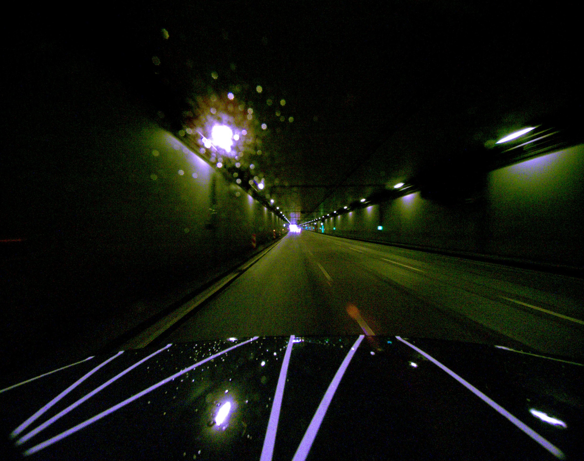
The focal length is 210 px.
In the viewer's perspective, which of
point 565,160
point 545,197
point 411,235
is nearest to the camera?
point 565,160

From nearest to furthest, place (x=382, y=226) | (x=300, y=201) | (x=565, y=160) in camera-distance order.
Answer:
(x=565, y=160) < (x=382, y=226) < (x=300, y=201)

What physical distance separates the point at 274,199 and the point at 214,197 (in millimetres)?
15263

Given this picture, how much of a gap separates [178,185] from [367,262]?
859cm

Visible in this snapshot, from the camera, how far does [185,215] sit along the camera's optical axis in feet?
21.0

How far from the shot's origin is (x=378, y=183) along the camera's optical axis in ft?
50.7

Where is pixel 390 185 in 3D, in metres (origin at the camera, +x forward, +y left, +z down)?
(16.08, -7.60, -3.73)

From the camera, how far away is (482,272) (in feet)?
24.0

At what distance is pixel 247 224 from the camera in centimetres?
1493

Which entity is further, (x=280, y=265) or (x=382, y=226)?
(x=382, y=226)

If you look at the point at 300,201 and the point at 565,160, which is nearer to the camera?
the point at 565,160

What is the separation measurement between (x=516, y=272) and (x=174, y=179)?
37.8 feet

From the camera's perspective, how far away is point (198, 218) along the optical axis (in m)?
7.36

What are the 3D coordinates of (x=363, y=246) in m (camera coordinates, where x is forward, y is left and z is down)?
(17.74, -6.10, 1.22)

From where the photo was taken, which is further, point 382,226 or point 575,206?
point 382,226

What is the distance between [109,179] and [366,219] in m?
25.7

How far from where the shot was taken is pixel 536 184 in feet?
25.2

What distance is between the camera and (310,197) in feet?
74.4

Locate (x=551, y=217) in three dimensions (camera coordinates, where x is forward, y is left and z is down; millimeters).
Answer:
(7225, -9103, -541)

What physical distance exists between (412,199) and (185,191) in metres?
15.7

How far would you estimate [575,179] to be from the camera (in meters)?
6.62

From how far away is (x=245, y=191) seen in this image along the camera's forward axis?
46.5 ft

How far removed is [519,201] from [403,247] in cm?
729
